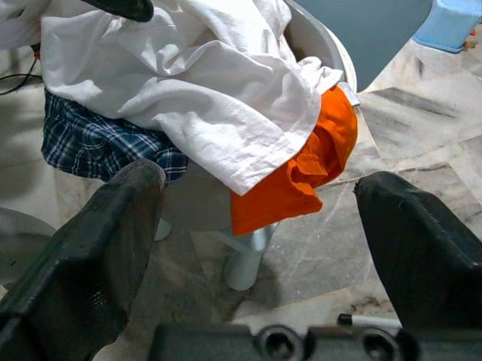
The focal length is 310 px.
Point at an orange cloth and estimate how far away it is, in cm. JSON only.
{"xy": [300, 177], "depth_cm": 28.5}
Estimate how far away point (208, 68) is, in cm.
25.9
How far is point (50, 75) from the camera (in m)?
0.263
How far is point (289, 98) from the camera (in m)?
0.264
